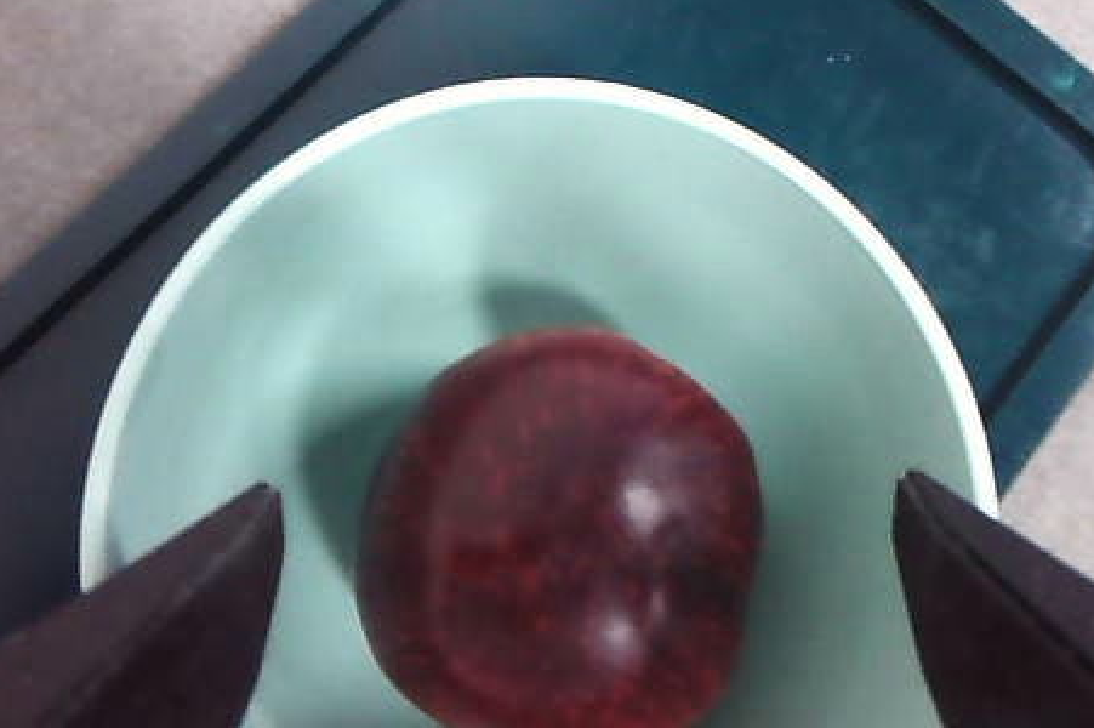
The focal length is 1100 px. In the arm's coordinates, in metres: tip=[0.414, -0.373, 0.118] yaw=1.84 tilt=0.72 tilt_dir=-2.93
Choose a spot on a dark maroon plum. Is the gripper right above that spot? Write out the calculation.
Dark maroon plum: at (563, 547)
Where the gripper would land: (590, 536)
Error right in the image ~ -0.004 m
Error up in the image ~ -0.002 m
Image right, in the arm's axes = (cos(yaw), sin(yaw)) = (cos(1.84), sin(1.84)) = (-0.266, 0.964)
Image up, in the arm's axes = (-sin(yaw), cos(yaw)) = (-0.964, -0.266)
Move = error right * image right + error up * image up = -0.004 * (-0.266, 0.964) + (-0.002) * (-0.964, -0.266) = (0.003, -0.003) m
Target = tip + move = (0.414, -0.373) + (0.003, -0.003) = (0.417, -0.376) m
Length of the move = sqrt(0.003**2 + (-0.003)**2) = 0.004 m
Lined up (within 0.02 m)? 0.004 < 0.02, so yes
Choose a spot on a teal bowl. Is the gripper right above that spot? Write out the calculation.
Teal bowl: at (287, 292)
Where the gripper would land: (590, 536)
Error right in the image ~ -0.049 m
Error up in the image ~ 0.041 m
Image right, in the arm's axes = (cos(yaw), sin(yaw)) = (cos(1.84), sin(1.84)) = (-0.266, 0.964)
Image up, in the arm's axes = (-sin(yaw), cos(yaw)) = (-0.964, -0.266)
Move = error right * image right + error up * image up = -0.049 * (-0.266, 0.964) + 0.041 * (-0.964, -0.266) = (-0.026, -0.058) m
Target = tip + move = (0.414, -0.373) + (-0.026, -0.058) = (0.388, -0.431) m
Length of the move = sqrt((-0.026)**2 + (-0.058)**2) = 0.064 m
Lined up (within 0.02 m)? 0.064 >= 0.02, so no
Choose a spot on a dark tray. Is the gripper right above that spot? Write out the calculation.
Dark tray: at (818, 1)
Where the gripper would land: (590, 536)
Error right in the image ~ 0.052 m
Error up in the image ~ 0.118 m
Image right, in the arm's axes = (cos(yaw), sin(yaw)) = (cos(1.84), sin(1.84)) = (-0.266, 0.964)
Image up, in the arm's axes = (-sin(yaw), cos(yaw)) = (-0.964, -0.266)
Move = error right * image right + error up * image up = 0.052 * (-0.266, 0.964) + 0.118 * (-0.964, -0.266) = (-0.128, 0.019) m
Target = tip + move = (0.414, -0.373) + (-0.128, 0.019) = (0.286, -0.354) m
Length of the move = sqrt((-0.128)**2 + 0.019**2) = 0.129 m
Lined up (within 0.02 m)? 0.129 >= 0.02, so no
